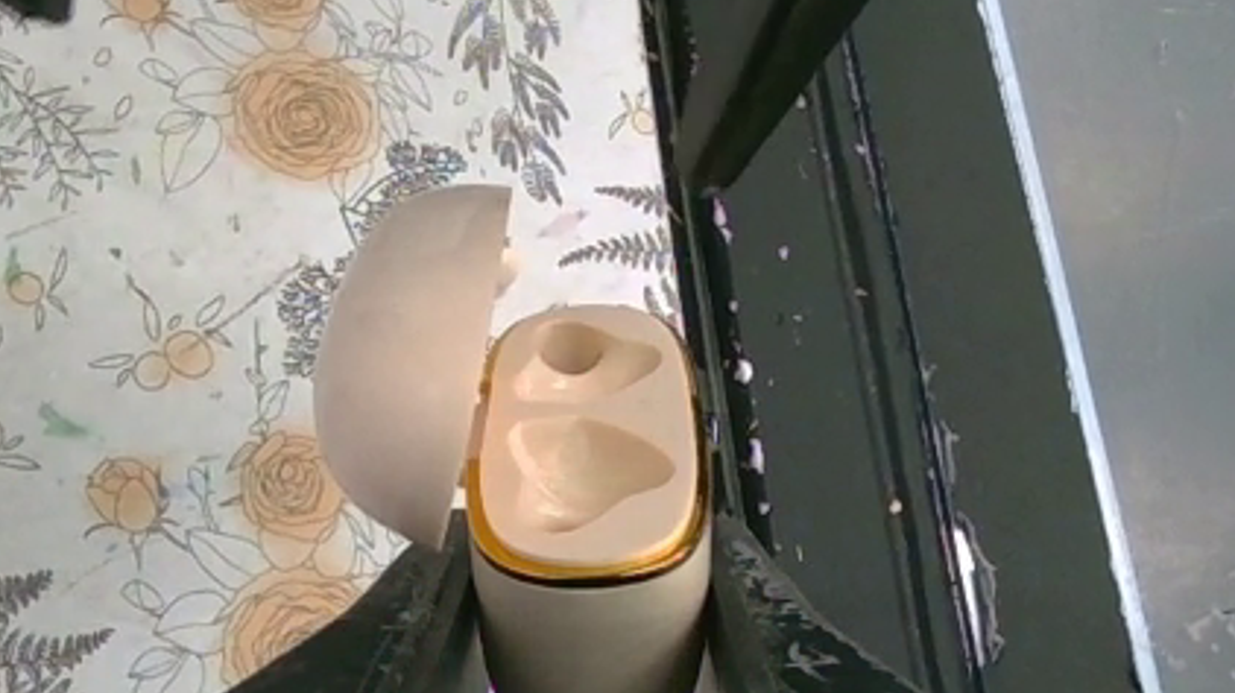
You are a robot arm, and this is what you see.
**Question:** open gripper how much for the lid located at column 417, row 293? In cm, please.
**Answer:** 1.5 cm

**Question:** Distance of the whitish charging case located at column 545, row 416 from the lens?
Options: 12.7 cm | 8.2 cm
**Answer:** 12.7 cm

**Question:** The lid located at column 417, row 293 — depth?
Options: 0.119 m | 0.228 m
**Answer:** 0.119 m

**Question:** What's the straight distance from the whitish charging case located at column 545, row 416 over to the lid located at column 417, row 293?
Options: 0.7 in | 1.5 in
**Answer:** 0.7 in

